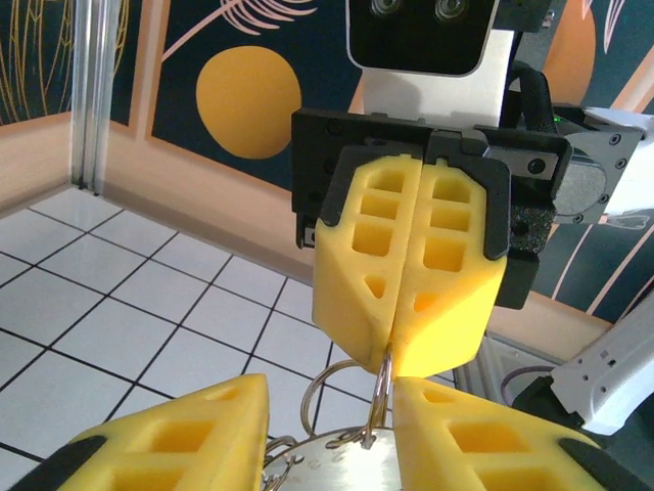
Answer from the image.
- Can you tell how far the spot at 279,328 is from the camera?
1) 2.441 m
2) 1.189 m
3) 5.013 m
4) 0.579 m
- 4)
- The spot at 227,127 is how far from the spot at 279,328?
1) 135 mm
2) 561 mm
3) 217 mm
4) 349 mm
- 4)
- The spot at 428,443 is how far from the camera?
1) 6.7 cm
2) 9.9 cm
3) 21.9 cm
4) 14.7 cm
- 1)
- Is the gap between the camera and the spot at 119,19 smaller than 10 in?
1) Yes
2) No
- 2)
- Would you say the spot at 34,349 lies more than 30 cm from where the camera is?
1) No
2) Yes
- 2)
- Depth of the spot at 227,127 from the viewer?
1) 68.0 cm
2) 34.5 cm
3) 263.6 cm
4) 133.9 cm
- 1)
